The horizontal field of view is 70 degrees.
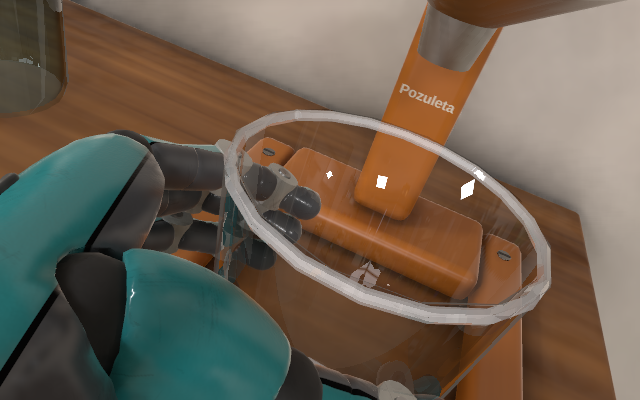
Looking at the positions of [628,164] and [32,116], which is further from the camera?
[628,164]

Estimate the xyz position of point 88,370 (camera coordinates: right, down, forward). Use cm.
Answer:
(-2.5, 1.8, 4.9)

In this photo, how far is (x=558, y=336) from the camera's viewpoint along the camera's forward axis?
0.774 feet

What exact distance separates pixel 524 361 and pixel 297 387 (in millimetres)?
189

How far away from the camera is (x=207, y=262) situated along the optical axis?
20.6cm

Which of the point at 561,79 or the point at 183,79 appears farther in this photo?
the point at 183,79

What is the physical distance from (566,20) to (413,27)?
0.317ft

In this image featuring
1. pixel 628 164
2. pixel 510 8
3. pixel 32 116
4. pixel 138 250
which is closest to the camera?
pixel 138 250

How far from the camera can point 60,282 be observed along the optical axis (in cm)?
5.2

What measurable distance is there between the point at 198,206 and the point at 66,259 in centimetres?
6.7

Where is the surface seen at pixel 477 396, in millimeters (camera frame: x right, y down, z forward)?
(61, 76, 176)

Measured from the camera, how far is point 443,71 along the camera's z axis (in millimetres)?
192

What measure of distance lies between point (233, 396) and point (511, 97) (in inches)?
12.57

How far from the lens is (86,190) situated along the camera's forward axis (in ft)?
0.211

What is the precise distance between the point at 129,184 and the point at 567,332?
0.800 ft

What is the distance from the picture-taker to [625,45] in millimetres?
285

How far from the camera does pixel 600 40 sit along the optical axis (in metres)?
0.288

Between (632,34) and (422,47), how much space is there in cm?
23.3

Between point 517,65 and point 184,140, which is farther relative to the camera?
point 517,65

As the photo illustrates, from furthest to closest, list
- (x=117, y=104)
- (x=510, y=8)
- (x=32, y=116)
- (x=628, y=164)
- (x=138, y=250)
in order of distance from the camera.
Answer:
1. (x=628, y=164)
2. (x=117, y=104)
3. (x=32, y=116)
4. (x=510, y=8)
5. (x=138, y=250)

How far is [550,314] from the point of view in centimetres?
24.7

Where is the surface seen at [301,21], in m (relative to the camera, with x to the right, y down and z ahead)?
(-0.014, -0.136, 0.348)

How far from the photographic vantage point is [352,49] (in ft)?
1.134
